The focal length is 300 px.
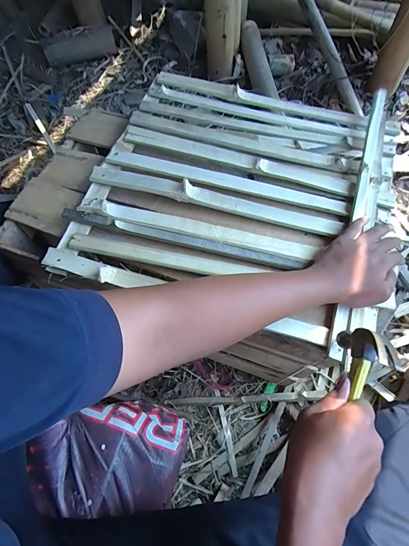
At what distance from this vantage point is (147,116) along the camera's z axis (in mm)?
572

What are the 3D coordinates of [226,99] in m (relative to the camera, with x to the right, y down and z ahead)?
(0.044, -0.350, 0.603)

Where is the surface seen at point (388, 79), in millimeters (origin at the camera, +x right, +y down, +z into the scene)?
(600, -632, 976)

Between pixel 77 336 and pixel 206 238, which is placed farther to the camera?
pixel 206 238

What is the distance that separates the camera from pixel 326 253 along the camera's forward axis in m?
0.430

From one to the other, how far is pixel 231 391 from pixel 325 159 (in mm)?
539

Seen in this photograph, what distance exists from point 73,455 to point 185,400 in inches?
11.97

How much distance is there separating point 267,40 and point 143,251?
1102 millimetres

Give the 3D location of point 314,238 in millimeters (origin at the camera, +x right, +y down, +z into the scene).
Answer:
(178, -56, 487)

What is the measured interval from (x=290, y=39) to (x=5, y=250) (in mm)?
1217

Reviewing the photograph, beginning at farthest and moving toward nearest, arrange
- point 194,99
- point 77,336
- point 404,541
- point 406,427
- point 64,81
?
point 64,81 → point 194,99 → point 406,427 → point 404,541 → point 77,336

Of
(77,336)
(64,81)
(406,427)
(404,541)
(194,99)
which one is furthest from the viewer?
(64,81)

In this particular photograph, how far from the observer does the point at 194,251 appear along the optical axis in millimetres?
462

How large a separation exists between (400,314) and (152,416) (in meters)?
0.605

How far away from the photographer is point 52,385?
198 mm

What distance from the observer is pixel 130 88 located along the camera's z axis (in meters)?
1.067

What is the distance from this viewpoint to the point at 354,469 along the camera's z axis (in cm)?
26.6

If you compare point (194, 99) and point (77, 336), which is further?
point (194, 99)

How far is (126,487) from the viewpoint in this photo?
1.463ft

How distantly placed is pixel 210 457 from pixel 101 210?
1.928ft

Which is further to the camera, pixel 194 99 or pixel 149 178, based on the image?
pixel 194 99

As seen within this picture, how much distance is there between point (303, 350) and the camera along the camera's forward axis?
445 millimetres

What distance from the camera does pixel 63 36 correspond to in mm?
1040
